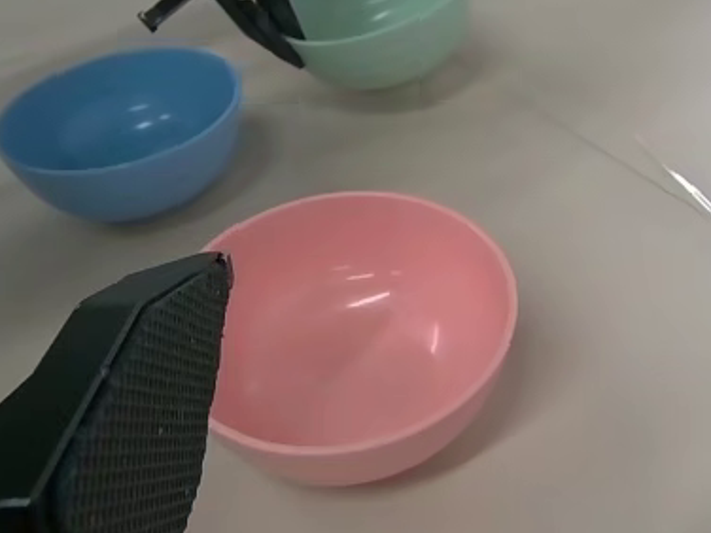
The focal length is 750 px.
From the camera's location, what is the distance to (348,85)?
1.514 feet

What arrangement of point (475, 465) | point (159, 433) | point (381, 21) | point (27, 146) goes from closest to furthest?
point (159, 433), point (475, 465), point (27, 146), point (381, 21)

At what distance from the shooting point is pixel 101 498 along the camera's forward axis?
66mm

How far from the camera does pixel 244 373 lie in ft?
0.999

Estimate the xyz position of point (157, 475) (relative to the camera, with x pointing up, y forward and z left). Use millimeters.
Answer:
(-21, 78, 20)

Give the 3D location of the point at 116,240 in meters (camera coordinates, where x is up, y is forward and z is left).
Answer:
(0.014, 0.412, 0.128)

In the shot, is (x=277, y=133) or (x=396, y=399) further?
(x=277, y=133)

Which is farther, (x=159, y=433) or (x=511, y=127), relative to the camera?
(x=511, y=127)

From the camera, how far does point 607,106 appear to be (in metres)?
0.457

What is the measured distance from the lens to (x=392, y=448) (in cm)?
22.8

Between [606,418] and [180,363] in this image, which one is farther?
[606,418]

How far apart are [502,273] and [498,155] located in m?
0.168

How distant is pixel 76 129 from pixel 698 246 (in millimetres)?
351

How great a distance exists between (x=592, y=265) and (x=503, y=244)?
0.148 feet

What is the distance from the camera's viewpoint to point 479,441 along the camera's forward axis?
0.965 feet

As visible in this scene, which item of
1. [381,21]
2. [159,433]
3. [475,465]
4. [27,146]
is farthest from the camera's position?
[381,21]

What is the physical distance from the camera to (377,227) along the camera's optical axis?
0.317 meters

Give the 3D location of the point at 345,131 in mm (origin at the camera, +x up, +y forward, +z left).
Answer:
(85, 466, 6)

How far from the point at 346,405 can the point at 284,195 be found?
0.156 m

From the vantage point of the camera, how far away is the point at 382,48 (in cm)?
43.0

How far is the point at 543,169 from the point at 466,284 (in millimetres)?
140

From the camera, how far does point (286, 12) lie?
1.445 feet

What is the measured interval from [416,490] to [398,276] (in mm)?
89
